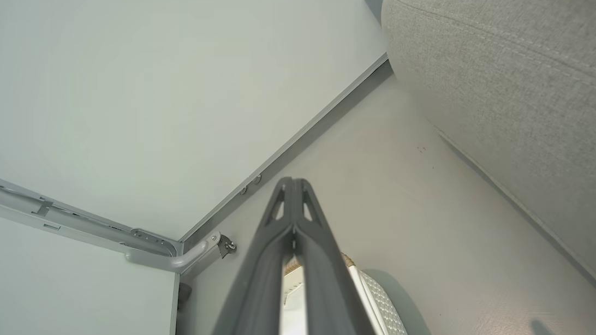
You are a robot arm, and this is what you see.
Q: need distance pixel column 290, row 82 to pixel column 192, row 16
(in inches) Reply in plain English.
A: distance from pixel column 290, row 82 to pixel column 192, row 16 is roughly 10.1 inches
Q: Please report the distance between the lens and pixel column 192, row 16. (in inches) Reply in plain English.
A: From the viewpoint of this photo, pixel column 192, row 16 is 20.7 inches away.
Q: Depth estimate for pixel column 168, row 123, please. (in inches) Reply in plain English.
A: The camera sees pixel column 168, row 123 at a depth of 25.9 inches.
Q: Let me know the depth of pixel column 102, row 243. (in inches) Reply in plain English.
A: Along the camera's viewing axis, pixel column 102, row 243 is 28.2 inches out.
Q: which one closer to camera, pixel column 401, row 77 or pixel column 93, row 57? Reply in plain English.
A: Between pixel column 401, row 77 and pixel column 93, row 57, the one more in the foreground is pixel column 401, row 77.
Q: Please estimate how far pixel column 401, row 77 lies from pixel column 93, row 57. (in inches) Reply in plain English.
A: The distance from pixel column 401, row 77 to pixel column 93, row 57 is 23.6 inches.
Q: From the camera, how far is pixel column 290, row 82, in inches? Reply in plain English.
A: From the viewpoint of this photo, pixel column 290, row 82 is 26.2 inches away.
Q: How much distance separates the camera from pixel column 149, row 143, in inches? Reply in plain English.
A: The camera sees pixel column 149, row 143 at a depth of 26.6 inches.
